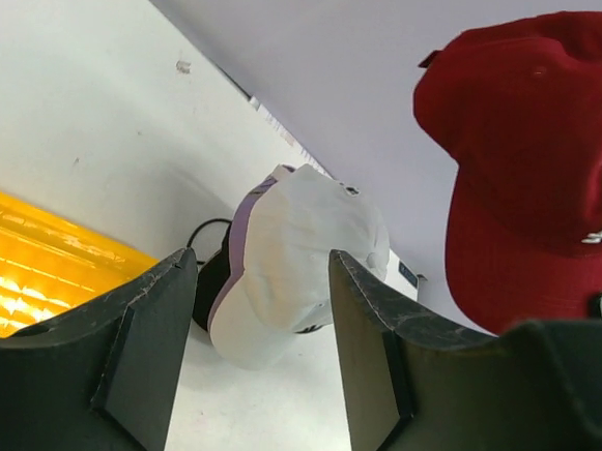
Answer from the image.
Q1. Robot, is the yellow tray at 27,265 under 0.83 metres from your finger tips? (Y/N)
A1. Y.

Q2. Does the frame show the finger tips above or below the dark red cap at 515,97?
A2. Below.

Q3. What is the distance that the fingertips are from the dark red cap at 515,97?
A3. 211 millimetres.

